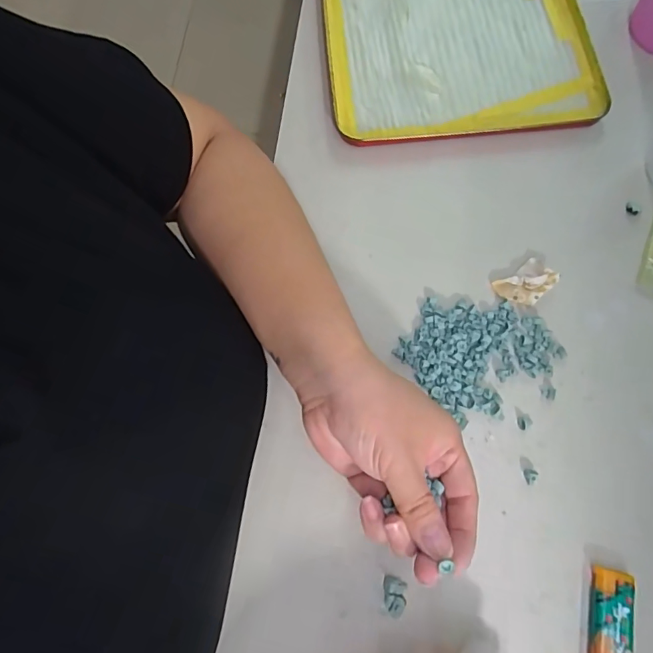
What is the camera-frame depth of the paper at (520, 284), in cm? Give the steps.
Edge pixels: (503, 299), (552, 269)
Actual size across the view ≈ 4.4 cm
Apparent size = √((552 - 503)² + (299 - 269)²) = 57 px
Focal length ≈ 470 px
Depth = focal length · actual size / apparent size = 470 · 4.4 / 57 = 36.3 cm
